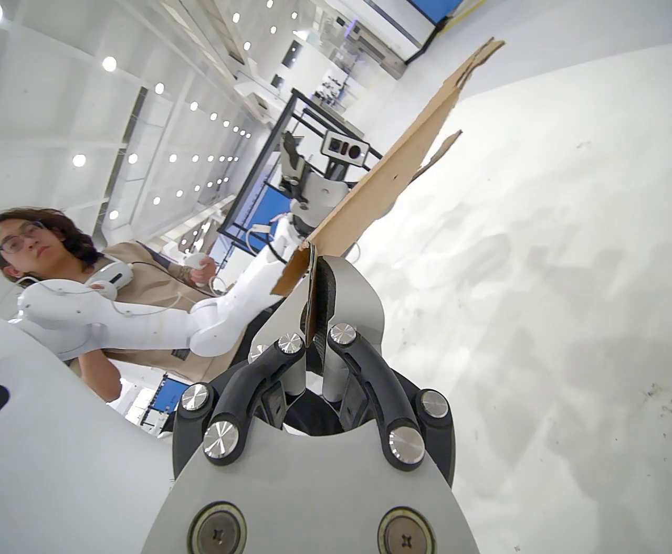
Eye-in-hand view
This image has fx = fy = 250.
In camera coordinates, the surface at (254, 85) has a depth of 494.2 centimeters.
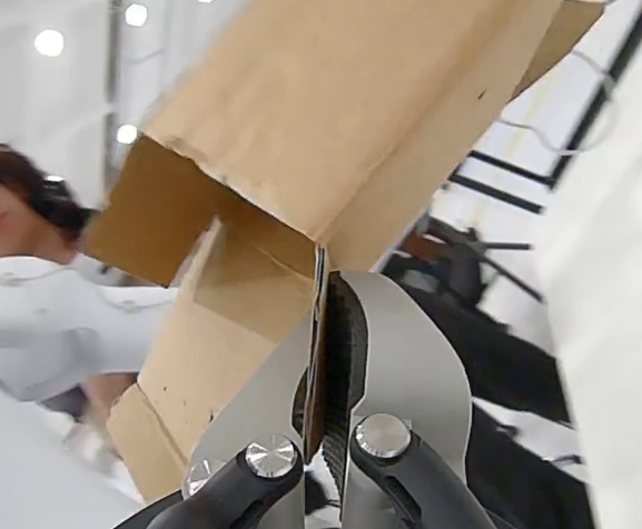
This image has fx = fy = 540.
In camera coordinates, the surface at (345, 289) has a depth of 11.4 centimeters.
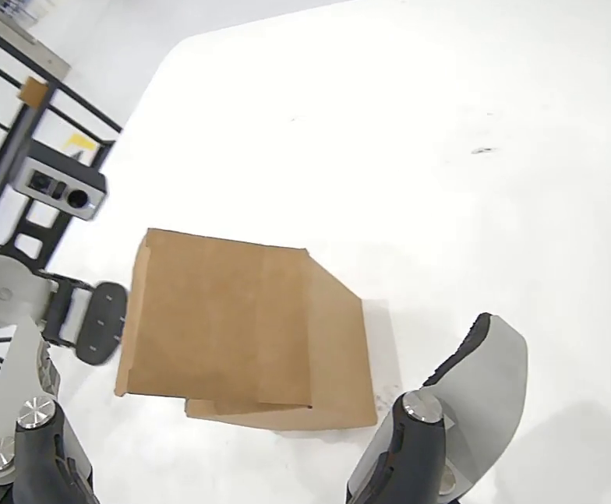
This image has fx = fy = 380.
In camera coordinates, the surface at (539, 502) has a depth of 17.1 centimeters.
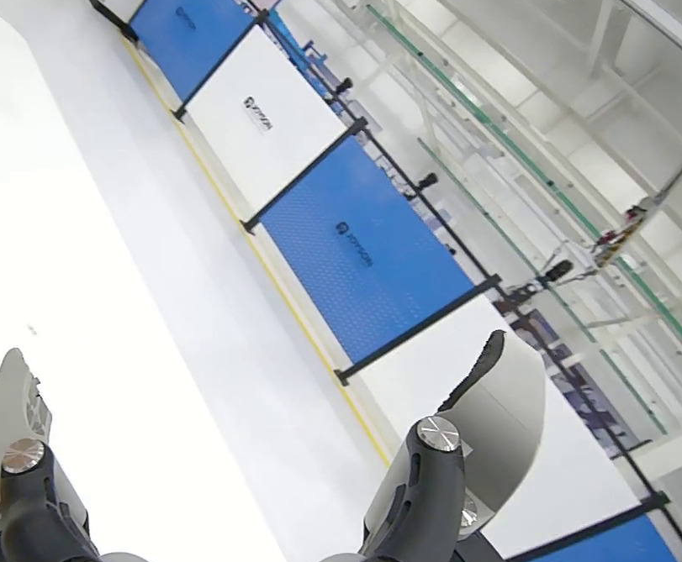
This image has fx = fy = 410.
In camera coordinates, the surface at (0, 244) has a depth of 26.8 centimeters.
